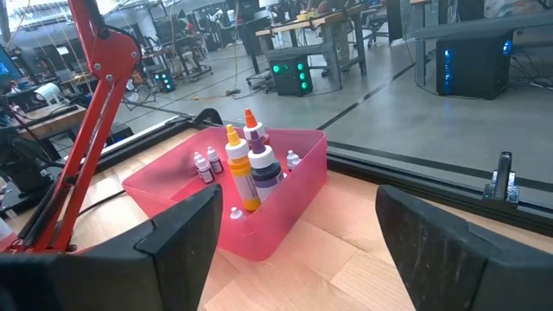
Question: how about the pink tray at (276,225), up or down from the gripper axis in the gripper cam?
Answer: Down

Question: What left-right shift would put the TCP in line with the pink tray at (276,225)? Roughly is fine.
Answer: 0.01 metres to the left

Question: how far is the pink tray at (276,225) in front of gripper along the direction its pointing
Roughly is fine.
Answer: ~0.16 metres

